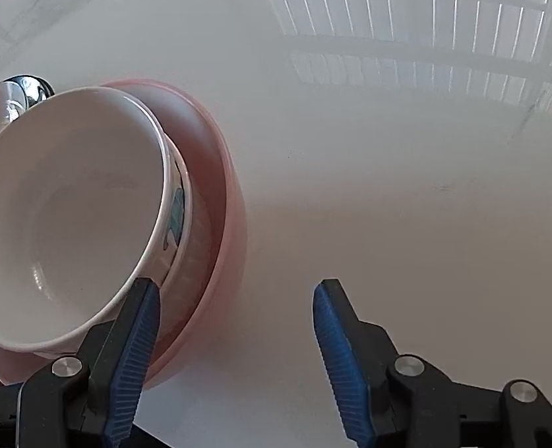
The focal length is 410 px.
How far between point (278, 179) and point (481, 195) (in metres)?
0.113

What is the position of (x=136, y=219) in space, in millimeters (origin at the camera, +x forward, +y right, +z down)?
(183, -65, -1)

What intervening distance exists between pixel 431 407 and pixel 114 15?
0.414 meters

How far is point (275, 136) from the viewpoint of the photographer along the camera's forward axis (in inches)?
9.40

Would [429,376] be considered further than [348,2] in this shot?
No

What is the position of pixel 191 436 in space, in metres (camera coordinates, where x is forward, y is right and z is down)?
(0.187, -0.041, 0.111)

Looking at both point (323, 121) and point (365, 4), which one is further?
point (365, 4)

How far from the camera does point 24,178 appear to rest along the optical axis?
6.75 inches

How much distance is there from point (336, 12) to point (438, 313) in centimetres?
21.6

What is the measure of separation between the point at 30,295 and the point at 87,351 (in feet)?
0.344

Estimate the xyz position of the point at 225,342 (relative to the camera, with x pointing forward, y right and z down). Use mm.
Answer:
(202, -25, 61)

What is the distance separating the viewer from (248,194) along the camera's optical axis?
0.229 meters

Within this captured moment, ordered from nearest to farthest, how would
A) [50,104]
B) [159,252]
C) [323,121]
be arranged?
1. [159,252]
2. [50,104]
3. [323,121]

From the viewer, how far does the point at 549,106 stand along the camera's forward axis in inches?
7.74

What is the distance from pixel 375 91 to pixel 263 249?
116mm

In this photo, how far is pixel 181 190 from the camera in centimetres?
13.9

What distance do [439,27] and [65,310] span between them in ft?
0.917

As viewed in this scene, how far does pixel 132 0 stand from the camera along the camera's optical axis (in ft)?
1.136

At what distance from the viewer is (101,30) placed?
340mm

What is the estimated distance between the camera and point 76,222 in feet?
0.601

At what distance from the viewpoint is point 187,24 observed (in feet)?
0.994

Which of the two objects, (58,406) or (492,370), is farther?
(492,370)

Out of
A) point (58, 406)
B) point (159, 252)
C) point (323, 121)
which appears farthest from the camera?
point (323, 121)
